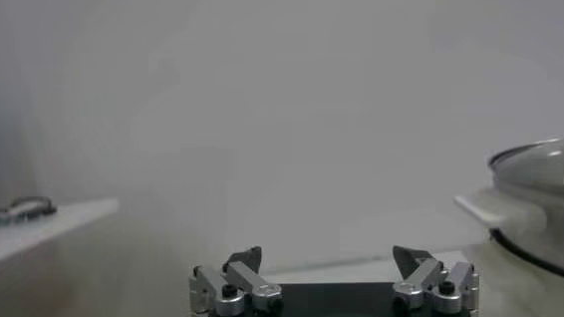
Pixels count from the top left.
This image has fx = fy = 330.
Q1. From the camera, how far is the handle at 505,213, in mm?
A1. 263 mm or so.

